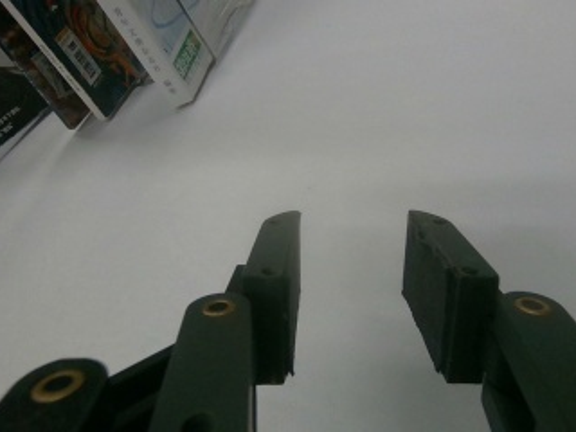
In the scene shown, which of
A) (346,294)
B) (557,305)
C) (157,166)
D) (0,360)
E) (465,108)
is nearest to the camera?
(557,305)

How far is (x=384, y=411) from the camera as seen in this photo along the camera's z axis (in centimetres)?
11.7

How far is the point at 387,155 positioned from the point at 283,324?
12.6cm

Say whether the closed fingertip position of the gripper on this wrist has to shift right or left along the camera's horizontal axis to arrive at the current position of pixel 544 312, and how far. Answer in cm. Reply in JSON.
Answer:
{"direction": "right", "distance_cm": 2.7}

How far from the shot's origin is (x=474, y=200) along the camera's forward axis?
147 millimetres

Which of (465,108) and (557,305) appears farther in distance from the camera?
(465,108)

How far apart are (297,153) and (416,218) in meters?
0.119

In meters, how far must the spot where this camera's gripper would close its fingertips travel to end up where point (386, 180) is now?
0.070

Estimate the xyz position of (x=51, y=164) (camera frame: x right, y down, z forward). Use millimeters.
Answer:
(-191, -42, 332)

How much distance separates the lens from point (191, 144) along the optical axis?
0.258 metres

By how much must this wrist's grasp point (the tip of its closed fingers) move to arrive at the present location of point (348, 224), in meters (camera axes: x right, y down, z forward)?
(0.008, -0.003, 0.055)

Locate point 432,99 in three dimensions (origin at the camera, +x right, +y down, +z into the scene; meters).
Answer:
(0.072, -0.058, 0.190)

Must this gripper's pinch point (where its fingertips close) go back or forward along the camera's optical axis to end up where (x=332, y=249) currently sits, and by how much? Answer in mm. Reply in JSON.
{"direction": "forward", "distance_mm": 50}

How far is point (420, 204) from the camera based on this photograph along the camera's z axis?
0.157 metres

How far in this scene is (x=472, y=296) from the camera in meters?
0.070

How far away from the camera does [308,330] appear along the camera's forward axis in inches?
5.68

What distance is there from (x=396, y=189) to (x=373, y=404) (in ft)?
0.283

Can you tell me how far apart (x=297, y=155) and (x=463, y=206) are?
0.091m

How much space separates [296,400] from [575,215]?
0.114 metres

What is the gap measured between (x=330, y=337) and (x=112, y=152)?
23.3 centimetres

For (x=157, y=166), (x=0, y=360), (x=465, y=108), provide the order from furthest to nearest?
1. (x=157, y=166)
2. (x=0, y=360)
3. (x=465, y=108)

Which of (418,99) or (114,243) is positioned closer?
(418,99)

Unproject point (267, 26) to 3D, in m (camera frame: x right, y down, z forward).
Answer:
(-0.016, -0.156, 0.322)

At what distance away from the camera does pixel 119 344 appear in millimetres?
180

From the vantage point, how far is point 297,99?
239 mm

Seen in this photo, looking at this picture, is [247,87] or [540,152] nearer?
[540,152]

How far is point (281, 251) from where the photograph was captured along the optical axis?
0.275 ft
